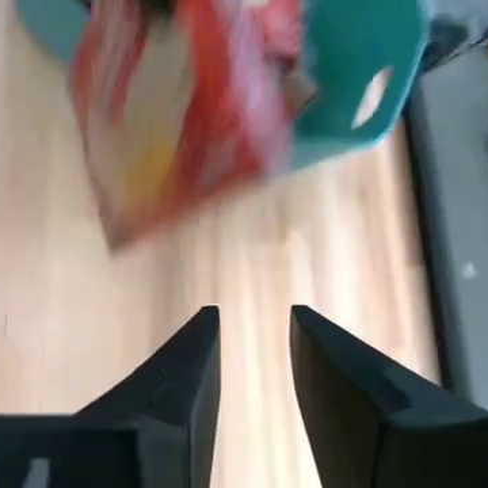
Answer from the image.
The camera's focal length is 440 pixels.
For the tool tip to get to the teal basket located at (366,34), move it 11 centimetres to the right, 9 centimetres up and 29 centimetres forward.
